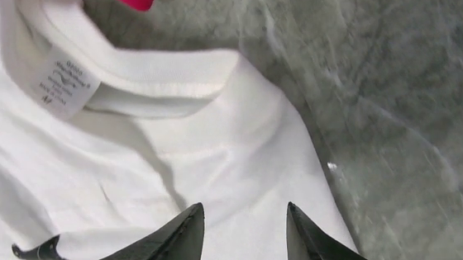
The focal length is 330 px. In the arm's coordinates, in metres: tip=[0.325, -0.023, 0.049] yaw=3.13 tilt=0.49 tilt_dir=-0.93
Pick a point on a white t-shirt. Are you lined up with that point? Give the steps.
White t-shirt: at (181, 129)
Where the gripper would land: (267, 174)
Error right in the picture ≈ -0.050 m
Error up in the picture ≈ 0.021 m
Picture right, in the arm's axes = (cos(yaw), sin(yaw)) = (cos(3.13), sin(3.13)) = (-1.000, 0.012)
Picture up, in the arm's axes = (-sin(yaw), cos(yaw)) = (-0.012, -1.000)
Move = error right * picture right + error up * picture up = -0.050 * (-1.000, 0.012) + 0.021 * (-0.012, -1.000) = (0.050, -0.022) m
Target = tip + move = (0.325, -0.023) + (0.050, -0.022) = (0.375, -0.045) m
Length of the move = sqrt(0.050^2 + (-0.022)^2) = 0.055 m
Lined up (within 0.02 m)? 0.055 >= 0.02, so no
